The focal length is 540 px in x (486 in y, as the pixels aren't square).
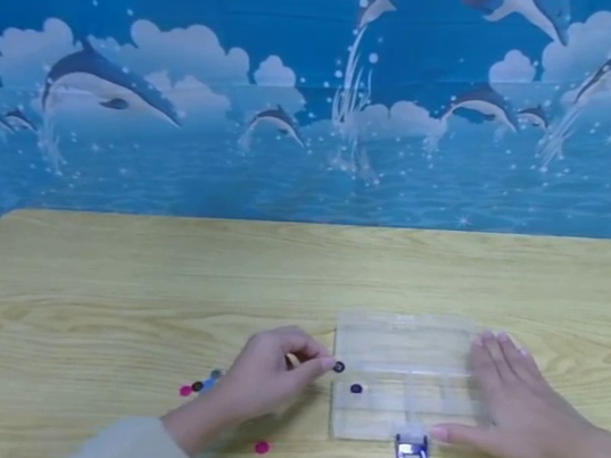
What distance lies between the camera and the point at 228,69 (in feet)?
1.876

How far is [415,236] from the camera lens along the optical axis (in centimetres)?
69.0

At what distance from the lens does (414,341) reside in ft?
1.806

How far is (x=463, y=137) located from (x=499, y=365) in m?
0.275

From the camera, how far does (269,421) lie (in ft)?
1.564

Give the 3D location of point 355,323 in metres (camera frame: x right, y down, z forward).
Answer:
(0.053, 0.110, 0.572)

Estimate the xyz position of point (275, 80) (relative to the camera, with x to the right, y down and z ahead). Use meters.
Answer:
(-0.032, -0.177, 0.575)

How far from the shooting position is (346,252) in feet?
2.179

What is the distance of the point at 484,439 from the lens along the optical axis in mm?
433

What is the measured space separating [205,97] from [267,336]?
0.310 meters

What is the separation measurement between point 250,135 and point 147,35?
6.32 inches

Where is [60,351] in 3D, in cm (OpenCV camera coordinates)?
(-24.6, 13.6, 55.2)

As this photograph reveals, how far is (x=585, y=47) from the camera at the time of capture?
516mm

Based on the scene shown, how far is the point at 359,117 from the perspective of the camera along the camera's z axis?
58.7 cm

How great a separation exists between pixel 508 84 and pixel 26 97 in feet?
1.751

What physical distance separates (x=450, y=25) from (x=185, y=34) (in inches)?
10.34

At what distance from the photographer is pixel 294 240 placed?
68.5cm

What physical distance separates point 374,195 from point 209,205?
21.8cm
